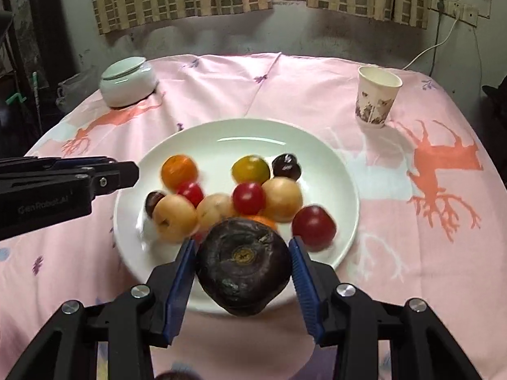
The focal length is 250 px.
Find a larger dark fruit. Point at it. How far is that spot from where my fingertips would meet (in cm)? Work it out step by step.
Where the fingertips would meet: pixel (246, 249), depth ≈ 12.9 cm
Larger dark fruit: pixel (243, 266), depth ≈ 10.7 cm
Ahead = object depth - fingertip depth = 10.7 - 12.9 = -2.2 cm
Right of the fingertips ≈ -0.2 cm
Down from the fingertips ≈ 0.2 cm
Straight-line distance = sqrt(ahead^2 + right^2 + down^2) = sqrt((-2.2)^2 + (-0.2)^2 + 0.2^2) = 2.2 cm
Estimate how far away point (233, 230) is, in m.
0.118
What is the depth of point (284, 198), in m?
0.235
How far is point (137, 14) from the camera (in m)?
0.933
